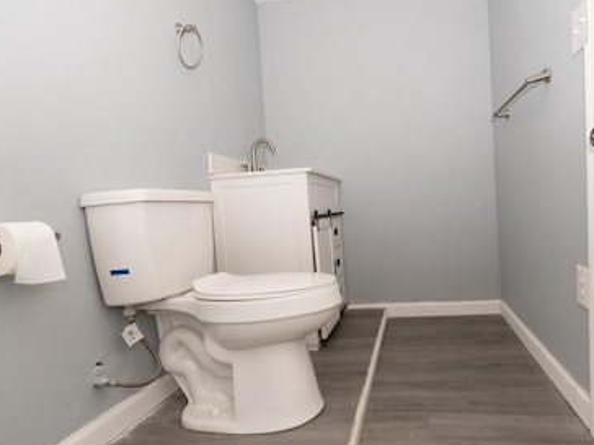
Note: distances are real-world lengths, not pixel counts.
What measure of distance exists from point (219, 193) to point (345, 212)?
0.80 metres

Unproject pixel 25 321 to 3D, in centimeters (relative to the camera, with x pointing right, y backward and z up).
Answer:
(-60, -105, -23)

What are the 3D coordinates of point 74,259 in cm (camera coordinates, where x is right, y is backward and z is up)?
(-57, -120, -10)

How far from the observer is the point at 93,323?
125cm

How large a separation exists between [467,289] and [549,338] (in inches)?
33.1

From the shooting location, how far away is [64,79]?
118 centimetres

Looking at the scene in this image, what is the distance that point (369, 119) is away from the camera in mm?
2230

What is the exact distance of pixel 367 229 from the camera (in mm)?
2284

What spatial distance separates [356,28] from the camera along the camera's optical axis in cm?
222

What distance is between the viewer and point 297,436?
112 cm

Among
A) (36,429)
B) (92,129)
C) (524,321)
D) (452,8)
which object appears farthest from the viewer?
(452,8)

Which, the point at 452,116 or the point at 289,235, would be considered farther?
the point at 452,116

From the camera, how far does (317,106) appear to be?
233cm

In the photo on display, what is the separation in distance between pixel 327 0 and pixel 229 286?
1839 millimetres

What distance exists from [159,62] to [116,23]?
20cm

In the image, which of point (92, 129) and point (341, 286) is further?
point (341, 286)

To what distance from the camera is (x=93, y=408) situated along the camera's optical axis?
1214 mm

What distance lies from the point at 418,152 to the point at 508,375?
1270 millimetres

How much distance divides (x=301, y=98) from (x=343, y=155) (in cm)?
43

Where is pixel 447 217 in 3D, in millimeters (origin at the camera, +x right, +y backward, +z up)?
(891, -2139, 29)

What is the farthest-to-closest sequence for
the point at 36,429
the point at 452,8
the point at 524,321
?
the point at 452,8, the point at 524,321, the point at 36,429

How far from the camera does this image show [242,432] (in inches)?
46.3

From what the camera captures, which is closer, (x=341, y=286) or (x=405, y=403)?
(x=405, y=403)
